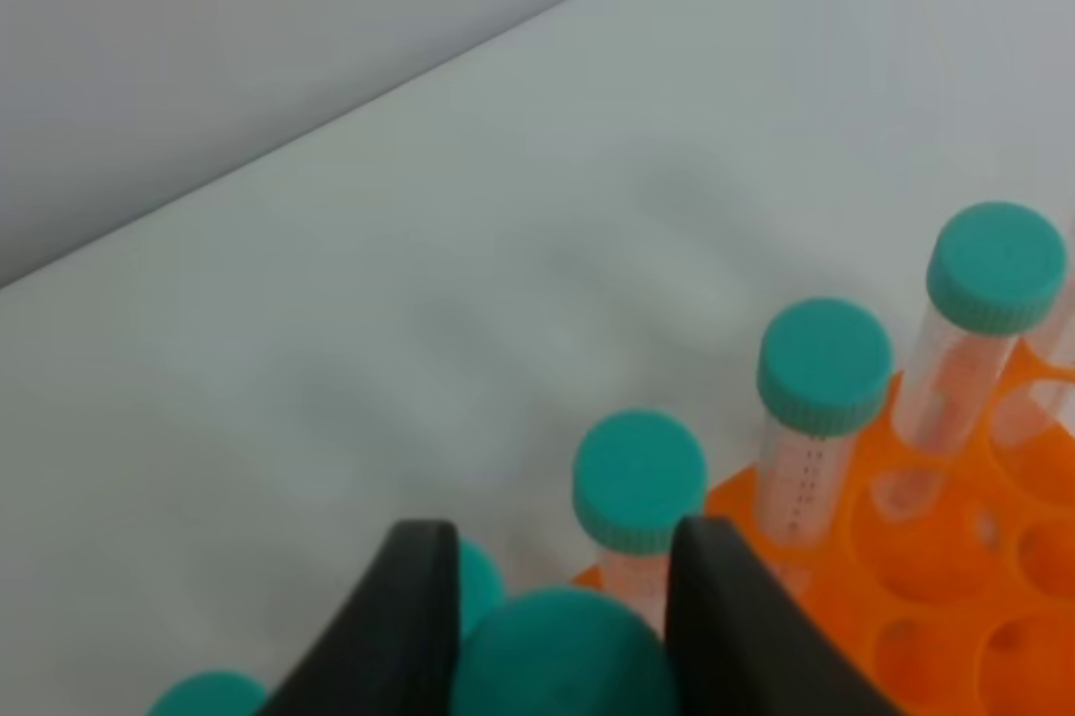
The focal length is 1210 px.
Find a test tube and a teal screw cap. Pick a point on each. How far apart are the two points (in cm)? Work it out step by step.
Test tube: pixel (997, 266), depth ≈ 19.6 cm
Teal screw cap: pixel (824, 375), depth ≈ 18.7 cm
Gap across the image ≈ 3.4 cm
Depth gap = 19.6 − 18.7 = 0.9 cm
Total distance = √(gap across the image² + depth gap²) = √(3.4² + 0.9²) = 3.5 cm
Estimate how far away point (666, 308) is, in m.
0.324
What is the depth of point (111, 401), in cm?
32.1
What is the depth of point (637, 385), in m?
0.311
